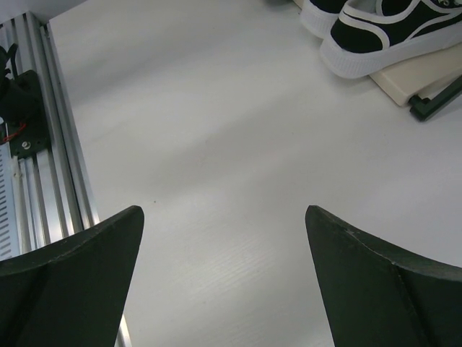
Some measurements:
forward gripper travel left to the black-and-white sneaker seen at (368, 40) ... 10.3 inches.
sideways move to the black-and-white sneaker seen at (368, 40) ... Right: 6.7 inches.
